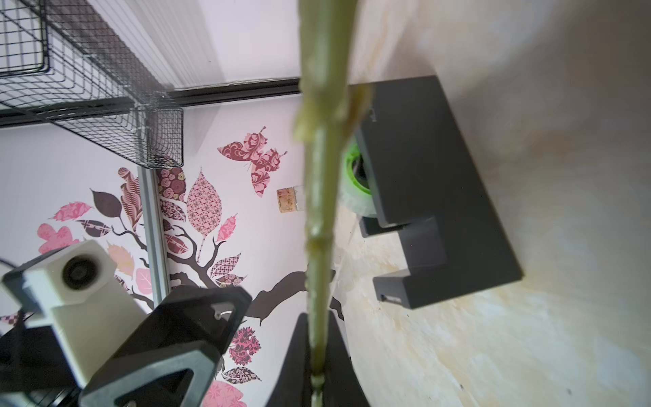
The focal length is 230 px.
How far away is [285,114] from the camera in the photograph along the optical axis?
2.224ft

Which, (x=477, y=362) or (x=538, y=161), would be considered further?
(x=477, y=362)

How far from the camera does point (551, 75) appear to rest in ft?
0.284

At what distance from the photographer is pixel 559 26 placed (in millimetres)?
82

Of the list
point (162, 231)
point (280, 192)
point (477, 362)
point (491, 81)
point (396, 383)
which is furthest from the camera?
point (162, 231)

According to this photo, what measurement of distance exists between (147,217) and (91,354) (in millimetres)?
503

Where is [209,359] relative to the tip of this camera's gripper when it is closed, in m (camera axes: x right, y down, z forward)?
(-0.066, 0.041, 0.042)

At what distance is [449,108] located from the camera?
0.134 metres

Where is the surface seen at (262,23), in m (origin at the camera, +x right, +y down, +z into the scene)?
(-0.112, -0.327, 0.464)

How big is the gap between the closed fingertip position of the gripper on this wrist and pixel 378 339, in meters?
0.292

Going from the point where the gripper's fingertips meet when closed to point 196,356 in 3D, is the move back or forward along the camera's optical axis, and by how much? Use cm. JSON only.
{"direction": "forward", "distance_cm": 4.0}

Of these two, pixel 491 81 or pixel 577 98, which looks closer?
pixel 577 98

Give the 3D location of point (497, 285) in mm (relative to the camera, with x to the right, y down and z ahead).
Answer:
(83, 38, 105)

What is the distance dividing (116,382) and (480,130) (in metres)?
0.245

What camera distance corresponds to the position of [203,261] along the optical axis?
0.610m

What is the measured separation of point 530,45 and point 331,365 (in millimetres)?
134

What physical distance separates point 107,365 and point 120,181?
0.608m

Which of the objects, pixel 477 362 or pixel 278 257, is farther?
pixel 278 257

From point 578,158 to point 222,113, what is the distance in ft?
2.326

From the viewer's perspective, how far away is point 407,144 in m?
0.124

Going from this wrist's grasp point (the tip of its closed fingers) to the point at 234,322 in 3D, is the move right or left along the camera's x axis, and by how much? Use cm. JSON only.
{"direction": "left", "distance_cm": 6.9}

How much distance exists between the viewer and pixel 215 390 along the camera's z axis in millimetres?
584

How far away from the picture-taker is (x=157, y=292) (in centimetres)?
56.0

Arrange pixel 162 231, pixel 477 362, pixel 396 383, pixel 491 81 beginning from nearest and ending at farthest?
pixel 491 81 → pixel 477 362 → pixel 396 383 → pixel 162 231

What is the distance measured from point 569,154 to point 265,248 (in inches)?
24.33

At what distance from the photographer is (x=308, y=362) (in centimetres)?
7.0

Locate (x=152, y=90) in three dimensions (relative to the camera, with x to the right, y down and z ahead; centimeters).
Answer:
(-40.9, -24.3, 56.3)
